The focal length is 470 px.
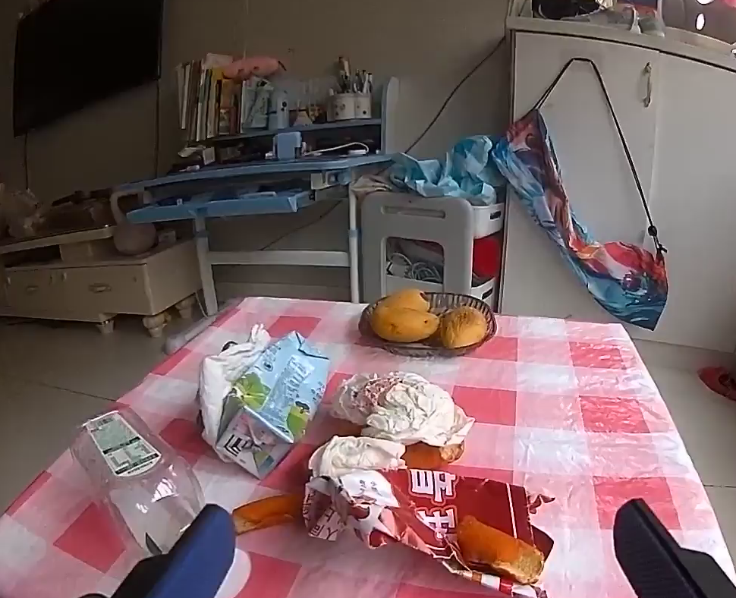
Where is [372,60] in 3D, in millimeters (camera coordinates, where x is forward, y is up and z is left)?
(1415, 801, 5)

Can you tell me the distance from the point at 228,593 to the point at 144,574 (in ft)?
0.563

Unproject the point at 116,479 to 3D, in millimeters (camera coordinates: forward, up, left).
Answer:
(212, -89, 139)

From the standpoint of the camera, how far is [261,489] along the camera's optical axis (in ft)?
0.936

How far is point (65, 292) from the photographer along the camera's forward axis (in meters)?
1.679

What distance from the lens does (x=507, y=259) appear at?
1.271m

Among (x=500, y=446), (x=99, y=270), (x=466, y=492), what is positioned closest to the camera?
(x=466, y=492)

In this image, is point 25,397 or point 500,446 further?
point 25,397

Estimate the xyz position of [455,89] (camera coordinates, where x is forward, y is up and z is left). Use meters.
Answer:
(1.372, 0.678, -0.257)

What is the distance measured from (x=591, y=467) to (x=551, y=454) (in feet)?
0.103

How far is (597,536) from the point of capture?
0.222m

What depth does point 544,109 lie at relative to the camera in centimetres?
110.8

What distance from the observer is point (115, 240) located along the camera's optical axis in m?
1.536

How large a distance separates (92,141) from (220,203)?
1299mm

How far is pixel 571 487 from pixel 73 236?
190.7cm

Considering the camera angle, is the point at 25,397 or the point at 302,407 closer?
the point at 302,407

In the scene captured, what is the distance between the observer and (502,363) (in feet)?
1.424

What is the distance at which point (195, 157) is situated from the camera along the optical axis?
1462 mm

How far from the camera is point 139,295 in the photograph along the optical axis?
5.041 ft

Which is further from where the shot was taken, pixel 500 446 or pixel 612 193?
pixel 612 193

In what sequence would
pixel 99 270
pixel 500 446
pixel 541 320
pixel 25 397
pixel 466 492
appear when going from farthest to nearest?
pixel 99 270, pixel 25 397, pixel 541 320, pixel 500 446, pixel 466 492

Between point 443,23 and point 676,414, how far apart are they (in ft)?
4.462

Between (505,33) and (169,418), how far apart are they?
50.70 inches
